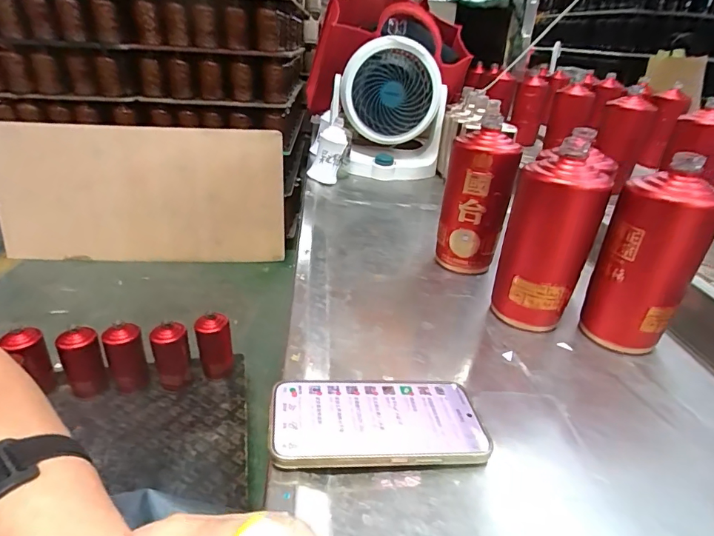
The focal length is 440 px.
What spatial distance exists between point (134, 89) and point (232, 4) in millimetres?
503

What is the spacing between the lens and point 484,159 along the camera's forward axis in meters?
0.513

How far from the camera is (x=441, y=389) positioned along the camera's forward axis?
362 millimetres

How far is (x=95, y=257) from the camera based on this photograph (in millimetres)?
1894

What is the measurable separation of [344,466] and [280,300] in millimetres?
1354

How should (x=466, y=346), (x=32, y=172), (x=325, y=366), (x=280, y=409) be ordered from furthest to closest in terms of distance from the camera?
1. (x=32, y=172)
2. (x=466, y=346)
3. (x=325, y=366)
4. (x=280, y=409)

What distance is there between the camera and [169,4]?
1546 millimetres

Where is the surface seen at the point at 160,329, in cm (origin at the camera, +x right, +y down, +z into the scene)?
(-45.6, 14.4, 102.8)

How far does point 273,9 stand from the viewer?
1.546 meters

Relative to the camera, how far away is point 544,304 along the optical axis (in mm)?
456

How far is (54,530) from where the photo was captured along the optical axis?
211 millimetres

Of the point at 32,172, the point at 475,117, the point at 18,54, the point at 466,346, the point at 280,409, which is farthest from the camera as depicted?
the point at 32,172

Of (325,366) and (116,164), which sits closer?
(325,366)

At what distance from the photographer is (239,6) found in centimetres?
149.9

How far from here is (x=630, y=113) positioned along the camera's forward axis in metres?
0.830

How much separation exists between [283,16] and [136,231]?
106.2cm

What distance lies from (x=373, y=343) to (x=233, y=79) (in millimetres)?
1543

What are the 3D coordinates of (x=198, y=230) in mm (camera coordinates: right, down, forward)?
(-685, -162, 1918)

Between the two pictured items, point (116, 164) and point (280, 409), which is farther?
point (116, 164)

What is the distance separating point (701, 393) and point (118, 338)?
1.064 metres

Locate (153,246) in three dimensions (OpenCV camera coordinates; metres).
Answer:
(-0.888, -0.092, 1.934)

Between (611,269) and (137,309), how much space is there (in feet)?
5.364
